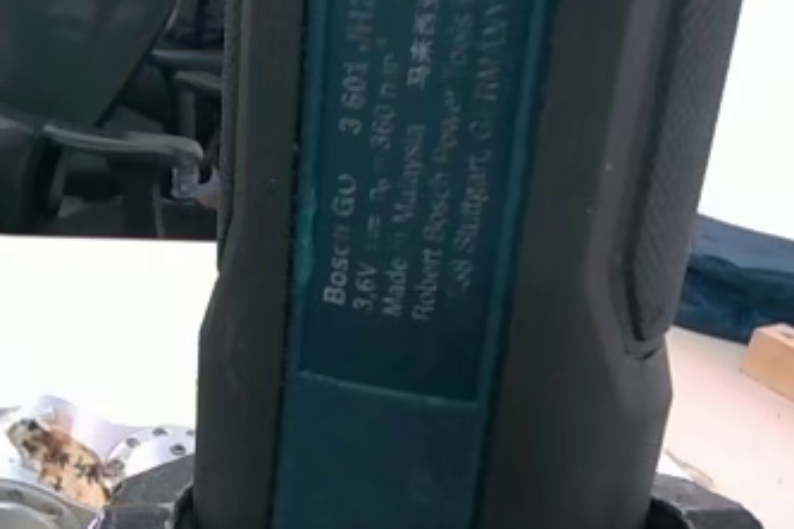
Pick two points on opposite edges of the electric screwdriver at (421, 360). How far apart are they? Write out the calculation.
Real size ≈ 3.4 cm
Opposite edges: (201, 345), (669, 377)
Size in pixels = √((669 - 201)² + (377 - 345)²) = 469 px
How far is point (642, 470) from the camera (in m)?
0.07
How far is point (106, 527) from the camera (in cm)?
7.4
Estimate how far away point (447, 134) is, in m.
0.06
